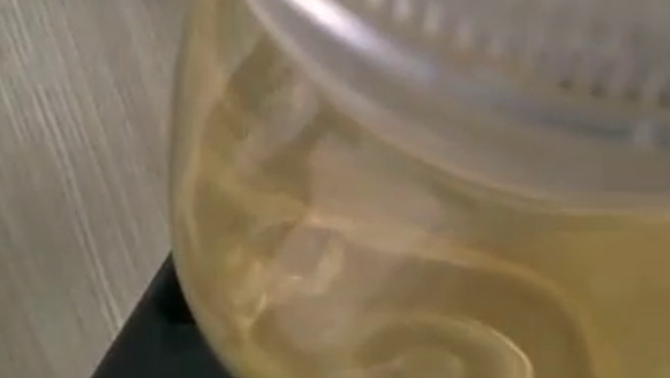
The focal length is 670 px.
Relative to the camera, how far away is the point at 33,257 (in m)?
0.32

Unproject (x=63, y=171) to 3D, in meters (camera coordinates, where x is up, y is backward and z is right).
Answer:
(0.010, -0.343, -0.134)

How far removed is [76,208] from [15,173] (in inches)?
1.24

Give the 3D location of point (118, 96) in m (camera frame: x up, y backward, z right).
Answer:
(0.052, -0.375, -0.118)

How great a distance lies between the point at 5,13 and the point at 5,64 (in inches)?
1.22

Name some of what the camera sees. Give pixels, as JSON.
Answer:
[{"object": "bottle", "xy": [530, 236]}]

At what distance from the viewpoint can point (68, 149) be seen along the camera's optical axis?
0.35 metres

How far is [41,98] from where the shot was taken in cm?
35.2

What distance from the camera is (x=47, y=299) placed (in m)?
0.32

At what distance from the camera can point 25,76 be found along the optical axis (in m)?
0.35

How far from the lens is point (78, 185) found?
1.131ft

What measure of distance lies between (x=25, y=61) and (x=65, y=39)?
0.086ft

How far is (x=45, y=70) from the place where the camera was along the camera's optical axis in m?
0.36

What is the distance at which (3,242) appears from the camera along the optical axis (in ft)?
1.04
